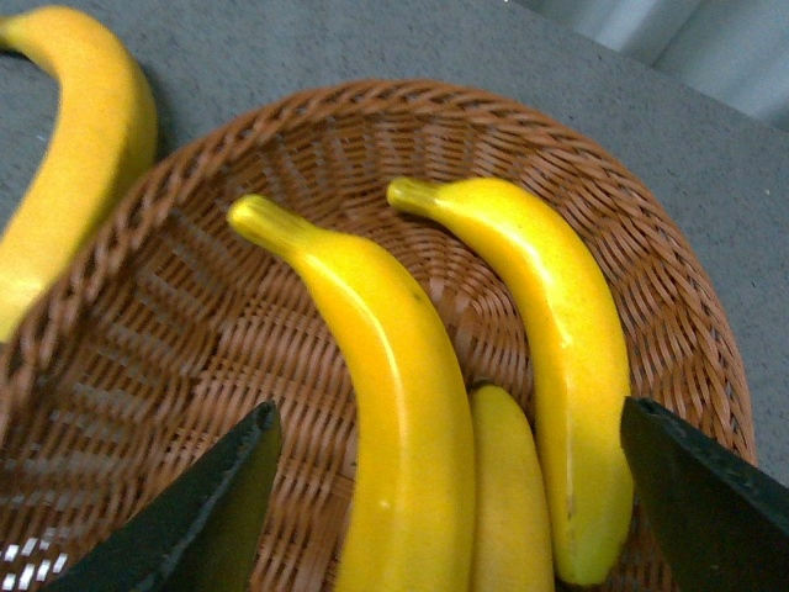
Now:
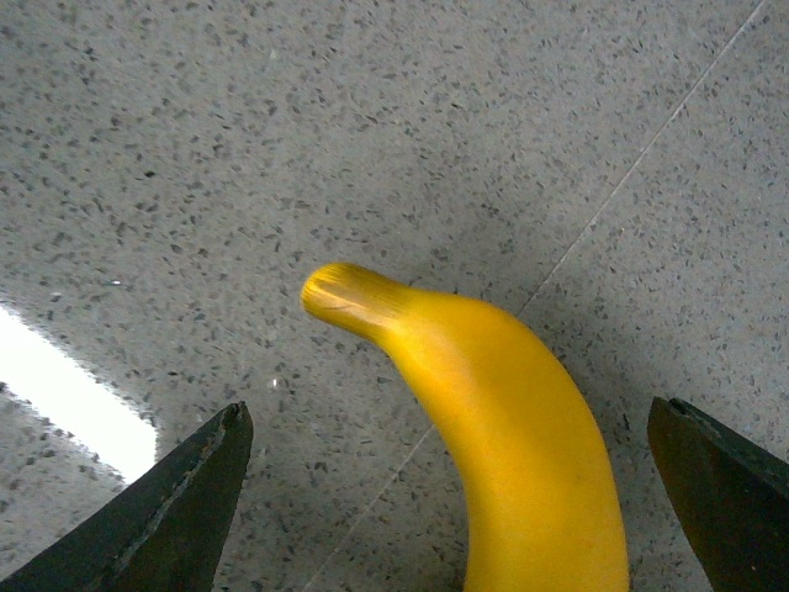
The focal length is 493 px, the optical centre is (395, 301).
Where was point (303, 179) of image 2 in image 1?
out of view
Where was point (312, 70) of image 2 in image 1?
out of view
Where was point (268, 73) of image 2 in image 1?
out of view
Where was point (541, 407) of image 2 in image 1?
[79, 33]
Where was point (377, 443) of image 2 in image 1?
[33, 108]
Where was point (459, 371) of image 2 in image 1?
[39, 31]
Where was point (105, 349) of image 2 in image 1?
out of view
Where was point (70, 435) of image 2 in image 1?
out of view
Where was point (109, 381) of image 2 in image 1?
out of view
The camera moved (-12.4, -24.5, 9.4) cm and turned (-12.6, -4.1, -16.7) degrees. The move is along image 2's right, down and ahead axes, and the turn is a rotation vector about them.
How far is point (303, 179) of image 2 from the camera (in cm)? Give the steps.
Match in image 1: out of view, so can't triangulate
Depth: about 14.7 cm
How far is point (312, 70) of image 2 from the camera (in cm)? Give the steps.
Match in image 1: out of view, so can't triangulate
Depth: about 15.3 cm
